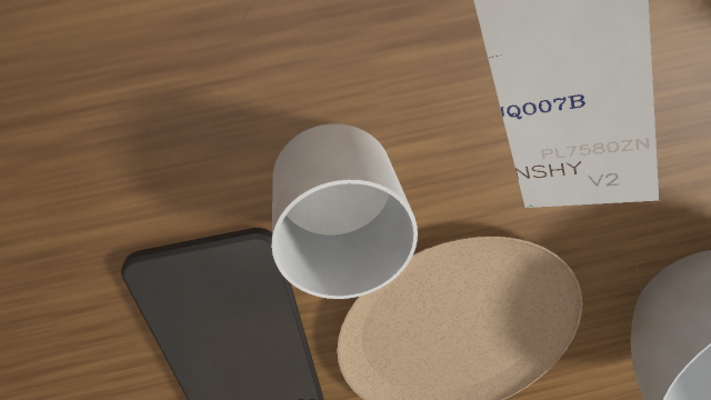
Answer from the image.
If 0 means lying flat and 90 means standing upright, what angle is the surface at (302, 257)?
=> Roughly 90 degrees.
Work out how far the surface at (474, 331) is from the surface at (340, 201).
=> Roughly 127 mm.
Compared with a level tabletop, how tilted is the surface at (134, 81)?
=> Roughly 0 degrees.
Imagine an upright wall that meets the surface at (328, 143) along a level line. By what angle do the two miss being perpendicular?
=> Roughly 90 degrees.
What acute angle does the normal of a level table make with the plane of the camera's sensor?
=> Roughly 58 degrees.
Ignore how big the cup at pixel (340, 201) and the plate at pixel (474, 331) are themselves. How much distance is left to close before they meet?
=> Roughly 26 mm.
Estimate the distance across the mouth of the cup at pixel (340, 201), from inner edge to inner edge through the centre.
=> Roughly 51 mm.
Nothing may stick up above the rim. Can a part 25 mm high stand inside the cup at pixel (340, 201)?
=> Yep.
